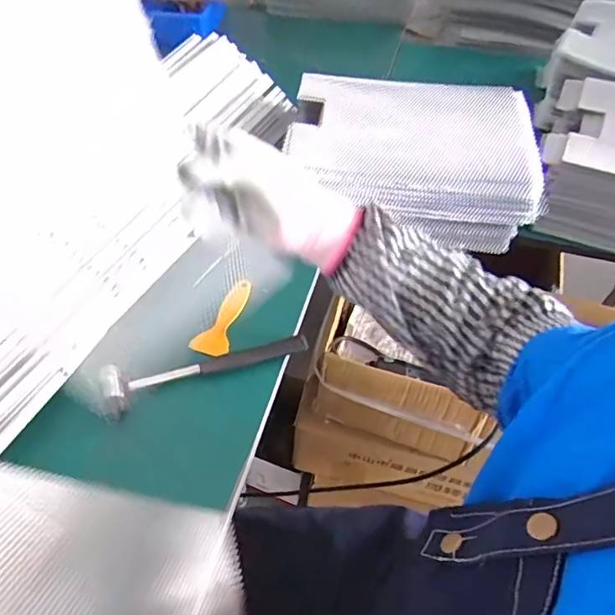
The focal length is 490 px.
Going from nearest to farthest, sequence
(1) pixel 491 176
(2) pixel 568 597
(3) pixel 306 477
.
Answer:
(2) pixel 568 597 → (1) pixel 491 176 → (3) pixel 306 477

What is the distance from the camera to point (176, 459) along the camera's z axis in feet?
1.881

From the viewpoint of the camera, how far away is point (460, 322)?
0.444 m

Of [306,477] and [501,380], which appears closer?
[501,380]

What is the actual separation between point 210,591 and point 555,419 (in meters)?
0.297

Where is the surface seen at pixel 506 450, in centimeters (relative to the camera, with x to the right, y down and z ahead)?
(13.8, 10.0, 34.3)

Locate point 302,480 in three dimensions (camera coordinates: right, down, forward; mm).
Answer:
(-11, 380, 1056)

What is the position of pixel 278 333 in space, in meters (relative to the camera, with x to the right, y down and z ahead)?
(-0.046, 0.042, 0.763)

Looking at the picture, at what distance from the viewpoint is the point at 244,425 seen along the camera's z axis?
59.6 cm

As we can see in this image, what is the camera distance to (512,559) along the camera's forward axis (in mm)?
272

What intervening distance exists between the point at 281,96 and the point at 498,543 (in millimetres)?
802

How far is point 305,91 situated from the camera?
80.2cm

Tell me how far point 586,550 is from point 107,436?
1.551 feet

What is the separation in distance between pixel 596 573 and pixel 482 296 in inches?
9.99

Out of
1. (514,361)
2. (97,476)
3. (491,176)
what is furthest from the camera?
(491,176)

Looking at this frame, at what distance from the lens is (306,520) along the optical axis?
0.593 meters

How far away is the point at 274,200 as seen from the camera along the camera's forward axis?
41.9 cm

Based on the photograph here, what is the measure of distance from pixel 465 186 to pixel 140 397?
49.2cm

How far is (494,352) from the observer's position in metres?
0.432

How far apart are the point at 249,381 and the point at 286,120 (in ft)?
1.682

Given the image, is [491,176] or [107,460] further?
[491,176]

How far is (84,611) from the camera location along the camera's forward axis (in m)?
0.325
